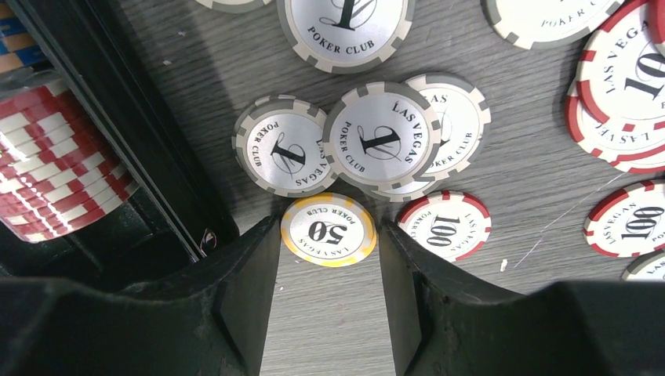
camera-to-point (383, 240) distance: 13.4cm
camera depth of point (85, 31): 8.4cm
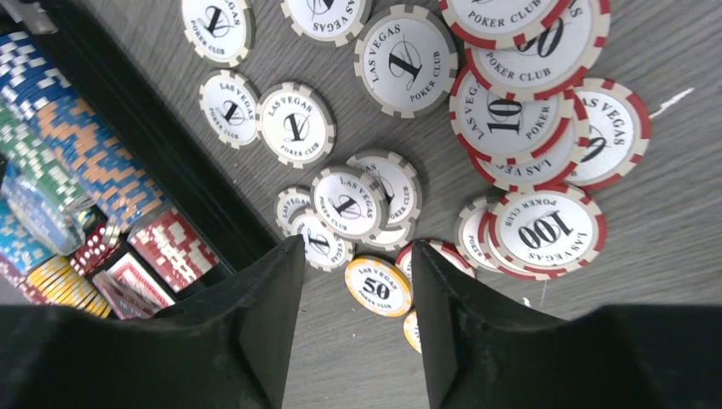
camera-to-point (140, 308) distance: 27.0cm
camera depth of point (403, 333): 21.6cm
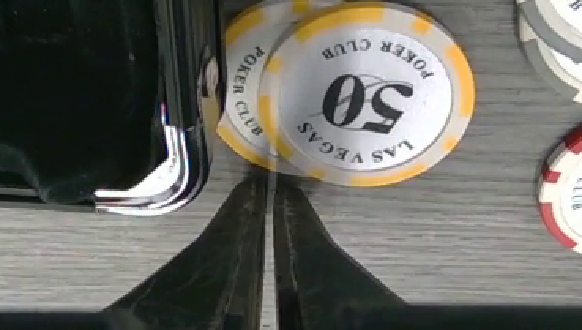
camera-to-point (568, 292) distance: 16.5cm
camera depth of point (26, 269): 17.3cm
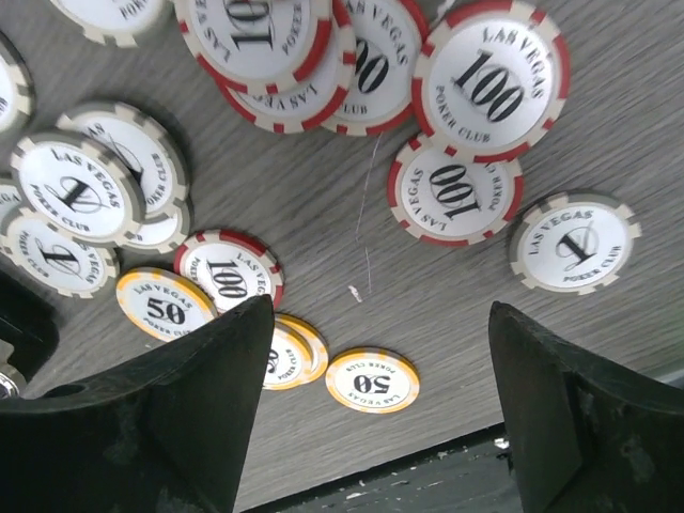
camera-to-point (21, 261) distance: 17.9cm
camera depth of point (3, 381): 17.6cm
